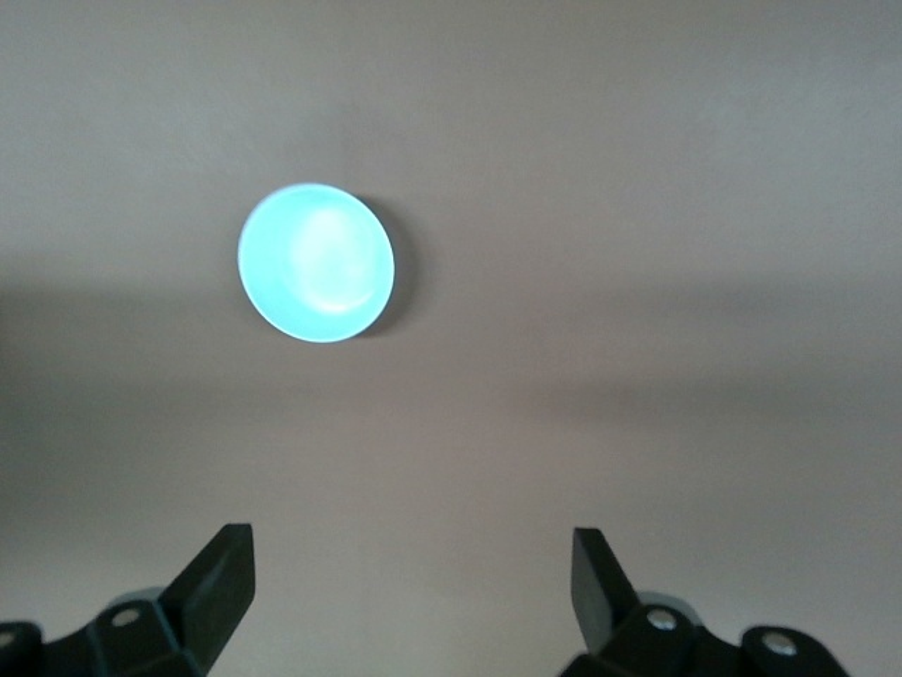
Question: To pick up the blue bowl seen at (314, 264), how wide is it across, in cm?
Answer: Close to 11.9 cm.

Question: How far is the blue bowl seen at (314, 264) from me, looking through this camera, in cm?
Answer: Approximately 44.6 cm.

